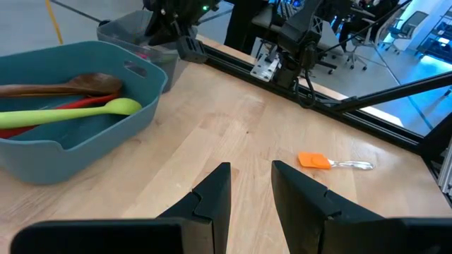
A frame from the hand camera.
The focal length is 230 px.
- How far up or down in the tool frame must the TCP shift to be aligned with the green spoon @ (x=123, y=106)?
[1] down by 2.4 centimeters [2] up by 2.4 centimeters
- [1]
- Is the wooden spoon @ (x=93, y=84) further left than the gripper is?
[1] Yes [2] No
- [1]
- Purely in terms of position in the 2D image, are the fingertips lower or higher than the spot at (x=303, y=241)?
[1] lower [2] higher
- [2]
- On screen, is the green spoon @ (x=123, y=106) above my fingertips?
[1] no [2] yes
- [2]
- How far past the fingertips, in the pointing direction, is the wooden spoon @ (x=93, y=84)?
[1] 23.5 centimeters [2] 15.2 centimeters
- [1]
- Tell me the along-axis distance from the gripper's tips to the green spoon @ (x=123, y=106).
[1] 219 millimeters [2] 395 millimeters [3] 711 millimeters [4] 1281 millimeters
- [1]
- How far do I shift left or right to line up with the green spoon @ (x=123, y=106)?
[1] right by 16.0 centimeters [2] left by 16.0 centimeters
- [2]
